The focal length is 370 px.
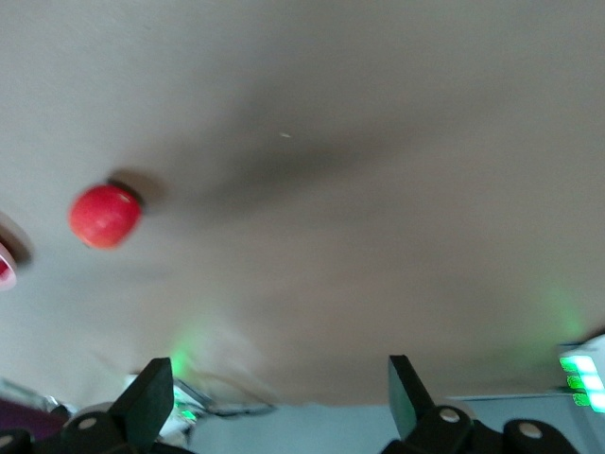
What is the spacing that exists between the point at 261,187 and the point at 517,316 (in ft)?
1.31

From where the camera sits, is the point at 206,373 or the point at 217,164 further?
the point at 206,373

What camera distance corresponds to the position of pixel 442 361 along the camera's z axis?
0.64m

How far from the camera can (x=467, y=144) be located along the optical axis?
0.34 metres

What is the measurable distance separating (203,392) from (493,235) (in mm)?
851

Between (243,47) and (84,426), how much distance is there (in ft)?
0.96

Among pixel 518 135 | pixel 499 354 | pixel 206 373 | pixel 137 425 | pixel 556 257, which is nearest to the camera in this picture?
pixel 137 425

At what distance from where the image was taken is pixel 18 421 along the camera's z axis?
83.7 centimetres

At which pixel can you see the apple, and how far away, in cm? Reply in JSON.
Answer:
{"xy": [104, 216], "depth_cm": 41.1}

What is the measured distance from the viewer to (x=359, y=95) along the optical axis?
32.3cm

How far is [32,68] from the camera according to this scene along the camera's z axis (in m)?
0.35

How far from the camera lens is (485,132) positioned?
328 millimetres

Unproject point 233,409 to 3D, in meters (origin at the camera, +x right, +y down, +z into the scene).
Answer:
(-0.197, 0.494, 0.996)

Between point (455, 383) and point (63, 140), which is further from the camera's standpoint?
point (455, 383)

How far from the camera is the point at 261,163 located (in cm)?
39.4

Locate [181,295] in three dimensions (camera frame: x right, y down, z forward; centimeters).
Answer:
(-20.8, 11.3, 61.8)

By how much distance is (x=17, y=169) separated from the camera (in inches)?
18.11

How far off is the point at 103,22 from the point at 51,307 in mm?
638
